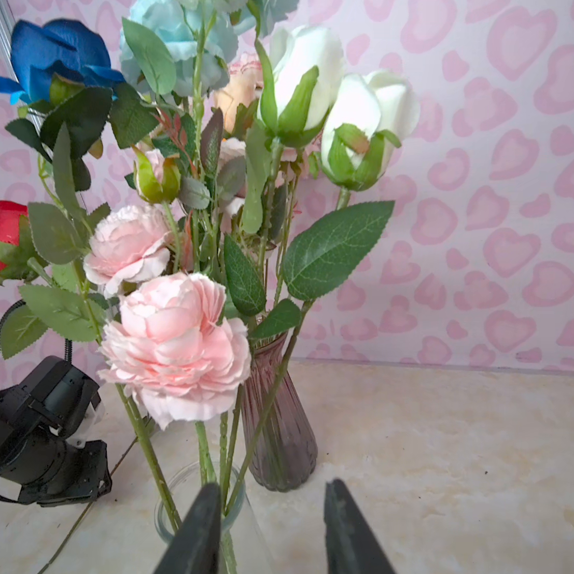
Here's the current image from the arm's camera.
If this camera image were flipped horizontally twice, which side of the red rose at <1, 214> would the green stem at <281, 368> be on: left or right? right
When listing objects in order starting from the image's right edge, does the red rose at <1, 214> come after or before the gripper? after
Which of the green stem at <281, 368> or the dark blue flower at <57, 48> would a right-to-left scan of the image pass over first? the green stem
Which side of the gripper, from the camera's view, would an incorrect description put the dark blue flower at <57, 48> on, left or right? right
Is it false that the dark ribbed vase at <281, 465> is closer to the camera than the dark blue flower at <57, 48>? yes
